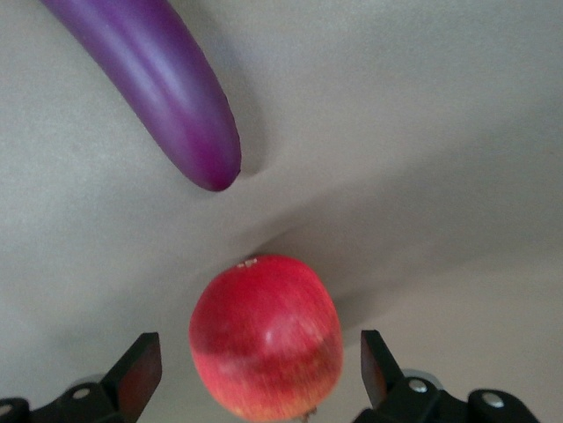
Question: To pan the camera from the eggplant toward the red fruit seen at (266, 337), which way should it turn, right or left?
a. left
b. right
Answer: b

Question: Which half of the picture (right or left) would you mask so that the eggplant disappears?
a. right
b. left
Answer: b

